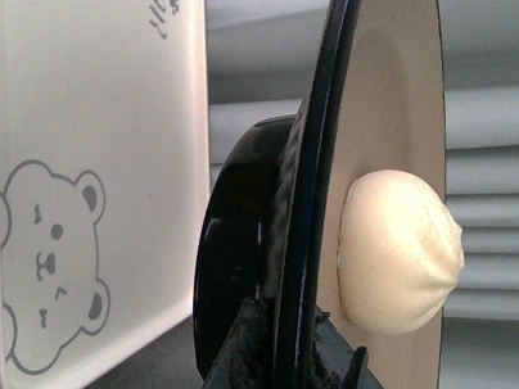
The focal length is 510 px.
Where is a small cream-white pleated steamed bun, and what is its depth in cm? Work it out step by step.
Position in the image: (398, 250)
Edges: (400, 172), (400, 333)
Span in pixels = 333 - 172 = 161 px
Physical span ~ 5.4 cm
Distance from the camera = focal length * physical span / span in pixels = 510 * 5.4 / 161 = 17.1 cm
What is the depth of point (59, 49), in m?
0.296
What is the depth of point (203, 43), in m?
0.508
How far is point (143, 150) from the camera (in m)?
0.400
